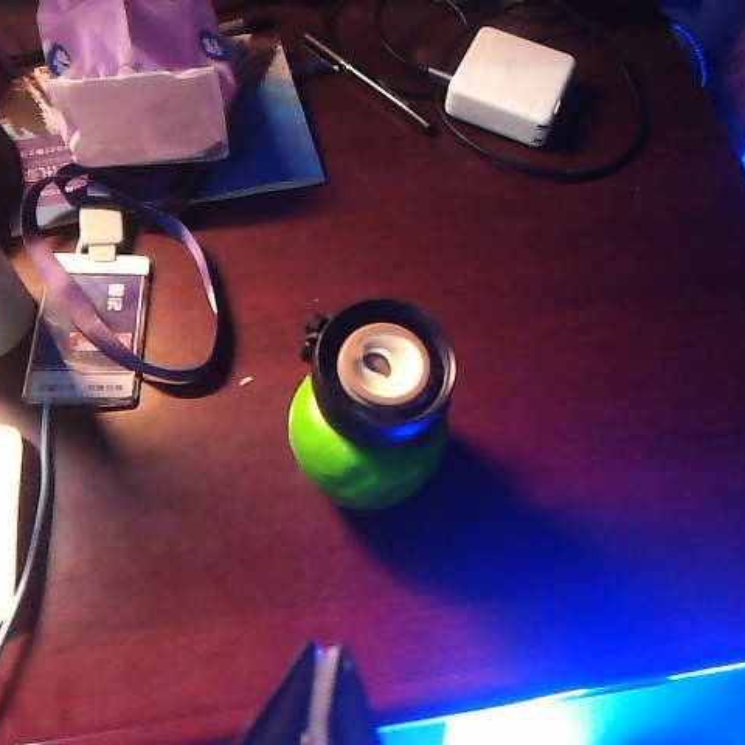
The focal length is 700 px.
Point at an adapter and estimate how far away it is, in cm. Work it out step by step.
Pixel: (509, 81)
Edge pixels: (458, 66), (559, 103)
Apparent span = √((559 - 458)² + (103 - 66)²) = 108 px
Physical span ≈ 7.9 cm
Depth = focal length · physical span / apparent span = 700 · 7.9 / 108 = 51.2 cm
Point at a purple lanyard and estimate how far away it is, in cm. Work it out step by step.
Pixel: (61, 286)
Edge pixels: (75, 325), (175, 218)
Apparent span = √((175 - 75)² + (325 - 218)²) = 146 px
Physical span ≈ 9.5 cm
Depth = focal length · physical span / apparent span = 700 · 9.5 / 146 = 45.5 cm
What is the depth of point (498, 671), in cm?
35.0
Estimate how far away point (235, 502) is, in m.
0.384
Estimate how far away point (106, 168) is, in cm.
46.4
